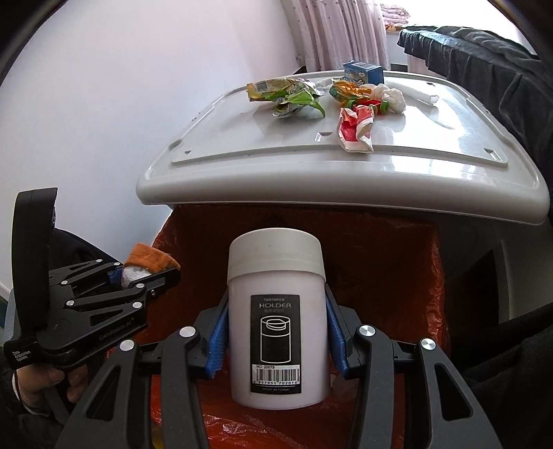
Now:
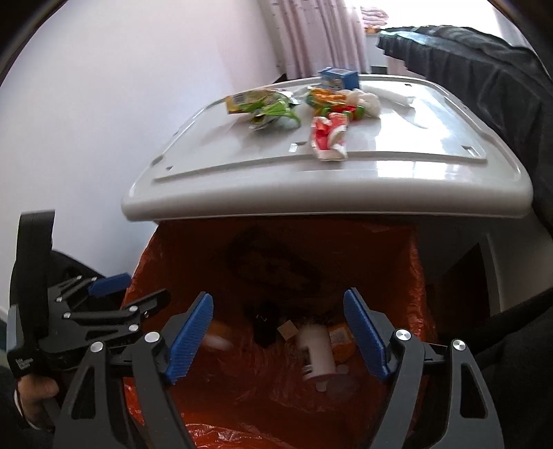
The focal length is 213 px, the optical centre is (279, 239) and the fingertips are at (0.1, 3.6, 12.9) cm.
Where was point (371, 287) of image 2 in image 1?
[390, 283]
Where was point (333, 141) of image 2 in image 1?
[360, 133]
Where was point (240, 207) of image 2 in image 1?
[263, 193]
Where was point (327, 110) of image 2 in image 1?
[352, 102]
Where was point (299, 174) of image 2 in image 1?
[324, 164]
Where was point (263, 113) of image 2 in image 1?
[287, 101]
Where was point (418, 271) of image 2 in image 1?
[438, 270]
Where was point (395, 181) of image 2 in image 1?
[419, 178]
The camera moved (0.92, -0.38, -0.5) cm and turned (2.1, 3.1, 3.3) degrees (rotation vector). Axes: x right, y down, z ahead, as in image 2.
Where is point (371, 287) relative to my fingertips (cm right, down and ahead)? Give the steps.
Same point in image 1: (390, 283)
Lens distortion: too large to triangulate
Depth by eye ≈ 27.6 cm
Right of the camera ≈ 13.1 cm
Down from the camera ≈ 6.9 cm
From the fingertips = (right, down, depth) − fingertips = (13.1, 6.9, 27.6) − (0.1, 3.6, 12.9) = (13.0, 3.3, 14.7) cm
If I closed now, would that point be between the fingertips? no
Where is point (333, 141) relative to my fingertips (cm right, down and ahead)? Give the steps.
Same point in image 1: (360, 133)
Lens distortion: too large to triangulate
Depth by eye ≈ 18.7 cm
Right of the camera ≈ 5.3 cm
Down from the camera ≈ -9.5 cm
From the fingertips = (right, down, depth) − fingertips = (5.3, -9.5, 18.7) − (0.1, 3.6, 12.9) = (5.2, -13.1, 5.8) cm
If I closed now, would that point be between the fingertips? no
